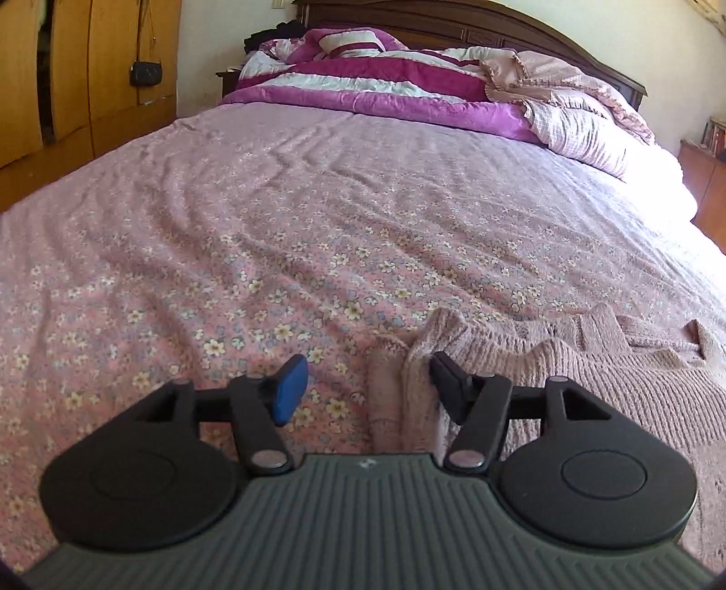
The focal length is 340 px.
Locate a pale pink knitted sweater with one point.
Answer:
[590,381]

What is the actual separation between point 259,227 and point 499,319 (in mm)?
208

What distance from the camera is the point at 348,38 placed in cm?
126.5

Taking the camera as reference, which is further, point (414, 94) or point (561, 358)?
point (414, 94)

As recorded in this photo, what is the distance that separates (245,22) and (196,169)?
1.935 m

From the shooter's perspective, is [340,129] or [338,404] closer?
[338,404]

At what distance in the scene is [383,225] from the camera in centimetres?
30.1

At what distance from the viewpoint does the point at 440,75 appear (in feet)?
3.962

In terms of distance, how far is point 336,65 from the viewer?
1276 millimetres

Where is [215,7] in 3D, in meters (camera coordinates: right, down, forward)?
(-0.987, -1.753, 1.482)

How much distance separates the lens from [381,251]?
267 millimetres

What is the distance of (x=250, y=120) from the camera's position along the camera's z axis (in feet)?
2.296

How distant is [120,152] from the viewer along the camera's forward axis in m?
0.480

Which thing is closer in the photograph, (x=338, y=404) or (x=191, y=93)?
(x=338, y=404)

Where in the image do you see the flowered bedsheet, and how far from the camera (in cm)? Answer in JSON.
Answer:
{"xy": [272, 254], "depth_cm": 23.6}

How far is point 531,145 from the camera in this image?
2.970 feet

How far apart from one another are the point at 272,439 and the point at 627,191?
1.112m

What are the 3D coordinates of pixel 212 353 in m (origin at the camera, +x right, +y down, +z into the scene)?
(-0.079, 0.038, 0.155)

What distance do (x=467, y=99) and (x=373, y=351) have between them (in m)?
1.320
